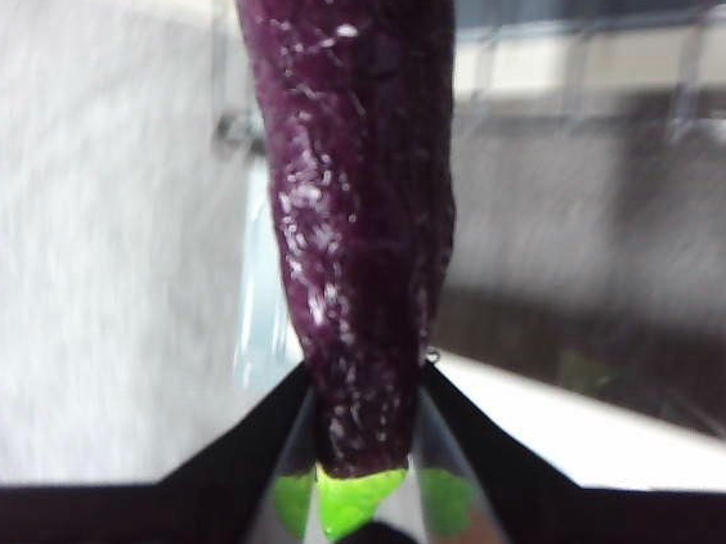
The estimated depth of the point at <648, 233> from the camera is 193mm.
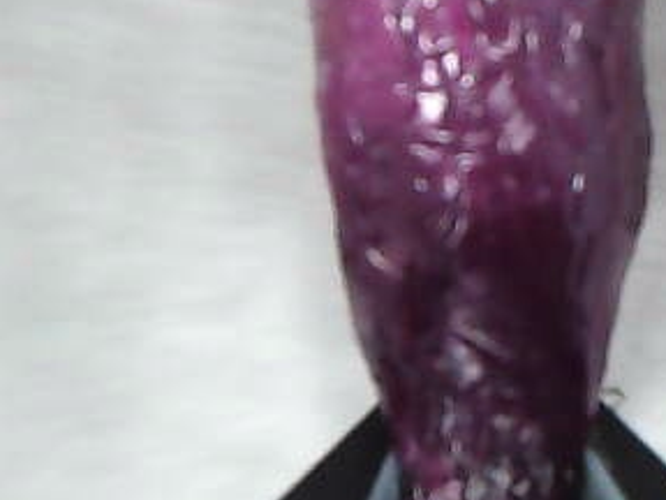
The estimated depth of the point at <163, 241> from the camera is 176mm.
